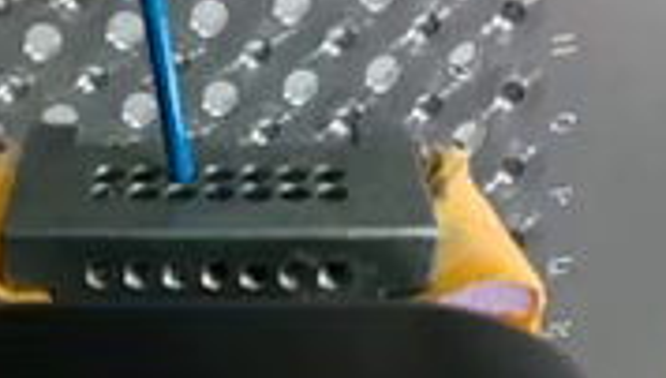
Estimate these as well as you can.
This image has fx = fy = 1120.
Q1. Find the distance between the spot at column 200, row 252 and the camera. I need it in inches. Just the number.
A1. 4.4

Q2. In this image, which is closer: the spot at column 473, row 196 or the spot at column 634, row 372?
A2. spot at column 473, row 196

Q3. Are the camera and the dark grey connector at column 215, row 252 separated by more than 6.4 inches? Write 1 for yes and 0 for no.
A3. 0

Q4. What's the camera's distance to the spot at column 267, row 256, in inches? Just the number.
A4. 4.4

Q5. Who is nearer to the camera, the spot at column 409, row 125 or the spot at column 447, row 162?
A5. spot at column 447, row 162

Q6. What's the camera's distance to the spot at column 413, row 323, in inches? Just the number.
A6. 3.2

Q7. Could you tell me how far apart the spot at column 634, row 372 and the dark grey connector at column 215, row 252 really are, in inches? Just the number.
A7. 9.5

